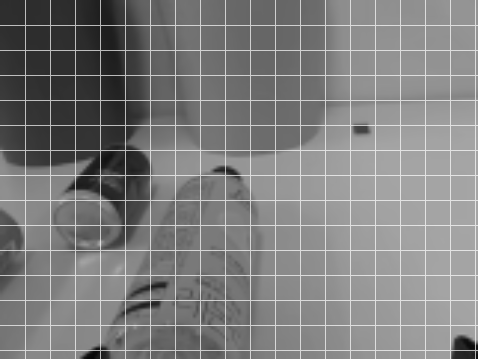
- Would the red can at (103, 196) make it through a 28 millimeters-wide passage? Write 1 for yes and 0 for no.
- 0
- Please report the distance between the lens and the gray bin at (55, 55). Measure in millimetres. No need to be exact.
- I'd say 485 millimeters.
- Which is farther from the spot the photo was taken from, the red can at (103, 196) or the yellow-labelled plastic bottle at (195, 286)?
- The red can is farther.
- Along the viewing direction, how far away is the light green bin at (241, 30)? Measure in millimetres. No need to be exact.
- Around 448 millimeters.
